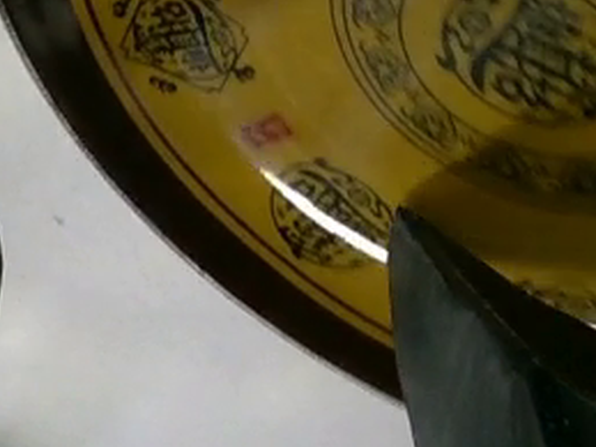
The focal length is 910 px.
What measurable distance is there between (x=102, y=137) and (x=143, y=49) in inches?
0.73

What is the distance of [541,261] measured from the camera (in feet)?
0.440

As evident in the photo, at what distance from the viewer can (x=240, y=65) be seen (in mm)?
138

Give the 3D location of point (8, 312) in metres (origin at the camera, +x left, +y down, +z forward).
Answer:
(0.103, 0.031, 0.318)

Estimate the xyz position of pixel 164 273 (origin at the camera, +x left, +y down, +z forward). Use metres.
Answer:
(0.034, 0.012, 0.227)

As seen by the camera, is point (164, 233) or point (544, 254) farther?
point (164, 233)

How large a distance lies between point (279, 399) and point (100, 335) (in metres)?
0.068

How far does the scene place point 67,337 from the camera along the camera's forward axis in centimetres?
30.3

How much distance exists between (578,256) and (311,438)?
144 mm

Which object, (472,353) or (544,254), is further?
(544,254)

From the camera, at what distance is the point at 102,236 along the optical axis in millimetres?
229

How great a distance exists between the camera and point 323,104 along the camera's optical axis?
13.7 cm

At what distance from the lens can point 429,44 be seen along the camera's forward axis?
11.8 cm

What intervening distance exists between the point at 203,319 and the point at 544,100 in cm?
13.7

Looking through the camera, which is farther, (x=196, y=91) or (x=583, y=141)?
(x=196, y=91)

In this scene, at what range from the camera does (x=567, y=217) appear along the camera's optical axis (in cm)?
12.7

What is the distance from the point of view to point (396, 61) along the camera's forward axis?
0.123 m

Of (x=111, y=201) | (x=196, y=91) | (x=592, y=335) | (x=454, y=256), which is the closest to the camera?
(x=592, y=335)

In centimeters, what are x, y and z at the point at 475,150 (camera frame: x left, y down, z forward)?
(-2.4, -1.0, 12.8)

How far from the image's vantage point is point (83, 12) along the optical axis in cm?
13.7

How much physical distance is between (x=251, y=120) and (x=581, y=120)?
0.171 ft

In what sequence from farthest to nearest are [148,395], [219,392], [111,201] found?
[148,395] → [219,392] → [111,201]

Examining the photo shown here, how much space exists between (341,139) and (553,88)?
3.6cm
